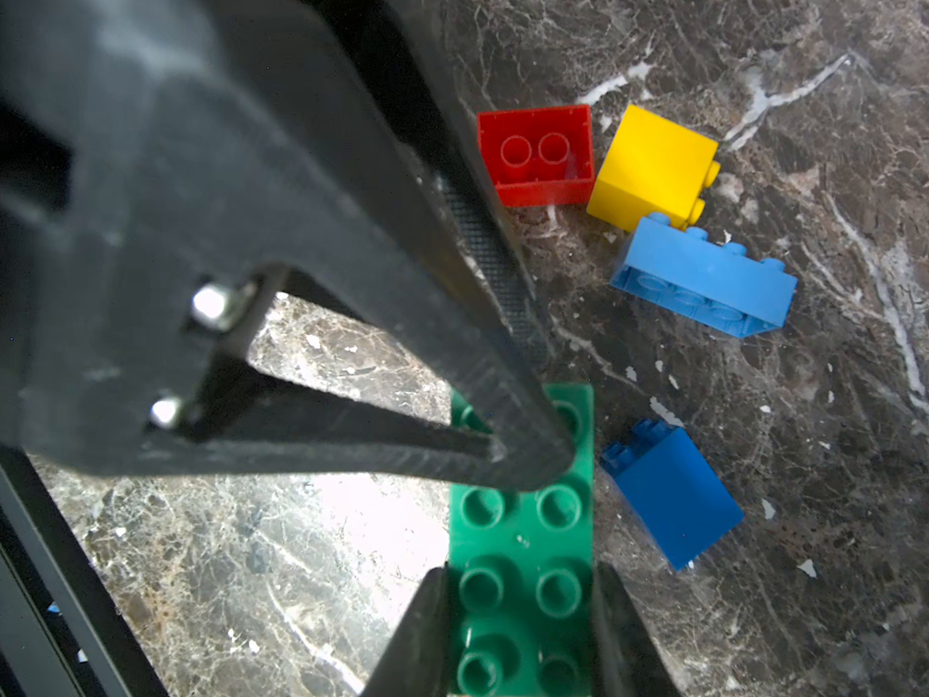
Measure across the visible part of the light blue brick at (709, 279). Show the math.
Physical size ≈ 6.5 cm
Endpoints: (628, 246), (788, 311)
Size in pixels = √((788 - 628)² + (311 - 246)²) = 173 px
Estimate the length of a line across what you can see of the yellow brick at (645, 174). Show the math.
Physical size ≈ 4.0 cm
Endpoints: (605, 157), (699, 198)
Size in pixels = √((699 - 605)² + (198 - 157)²) = 103 px
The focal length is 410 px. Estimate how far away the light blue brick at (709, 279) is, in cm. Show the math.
Distance from the camera = focal length × physical size / size in pixels = 410 × 6.5 / 173 = 15.4 cm
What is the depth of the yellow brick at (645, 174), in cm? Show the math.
Distance from the camera = focal length × physical size / size in pixels = 410 × 4.0 / 103 = 15.9 cm
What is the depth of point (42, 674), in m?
0.183
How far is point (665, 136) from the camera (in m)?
0.163
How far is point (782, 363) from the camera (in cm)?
18.6
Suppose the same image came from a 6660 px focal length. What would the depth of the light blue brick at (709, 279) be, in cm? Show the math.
Distance from the camera = focal length × physical size / size in pixels = 6660 × 6.5 / 173 = 250.2 cm
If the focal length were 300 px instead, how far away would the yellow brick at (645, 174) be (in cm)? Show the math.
Distance from the camera = focal length × physical size / size in pixels = 300 × 4.0 / 103 = 11.7 cm
